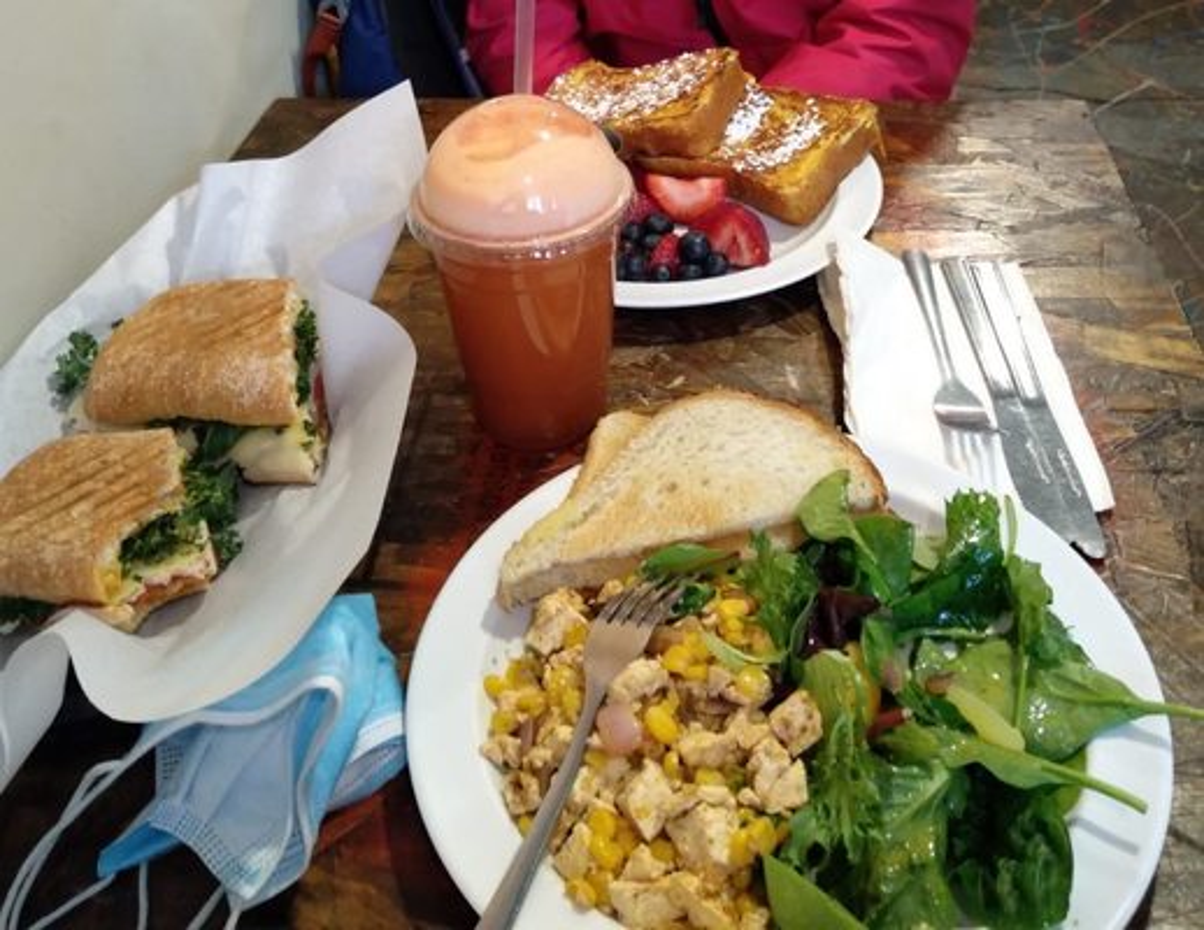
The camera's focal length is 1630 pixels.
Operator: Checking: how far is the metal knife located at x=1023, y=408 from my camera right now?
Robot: 753 millimeters
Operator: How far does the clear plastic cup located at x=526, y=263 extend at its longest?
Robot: 151 millimeters
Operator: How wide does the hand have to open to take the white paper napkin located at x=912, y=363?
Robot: 107 millimeters
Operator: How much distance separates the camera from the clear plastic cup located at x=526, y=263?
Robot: 699 millimeters
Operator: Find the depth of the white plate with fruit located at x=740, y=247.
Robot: 860 millimeters
